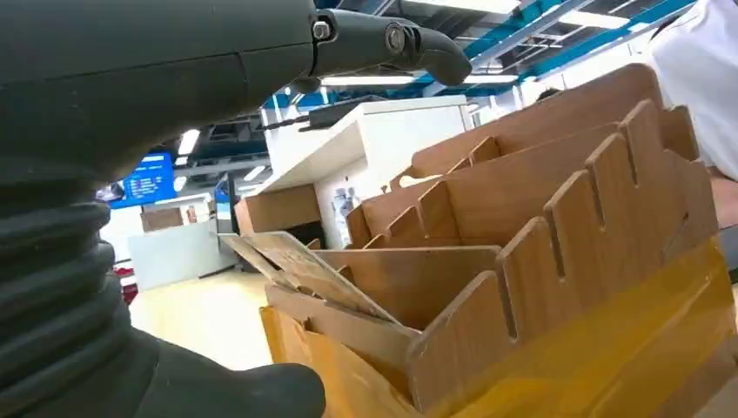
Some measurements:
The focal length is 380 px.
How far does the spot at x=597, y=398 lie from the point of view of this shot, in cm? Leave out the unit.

11.8

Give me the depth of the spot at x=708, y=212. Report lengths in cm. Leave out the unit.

15.1

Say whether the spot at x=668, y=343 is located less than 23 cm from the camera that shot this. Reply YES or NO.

YES

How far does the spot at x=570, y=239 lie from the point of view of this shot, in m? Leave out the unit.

0.115

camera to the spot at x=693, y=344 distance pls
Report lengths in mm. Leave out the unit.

143

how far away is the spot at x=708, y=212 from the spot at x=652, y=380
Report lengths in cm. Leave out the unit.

7.3

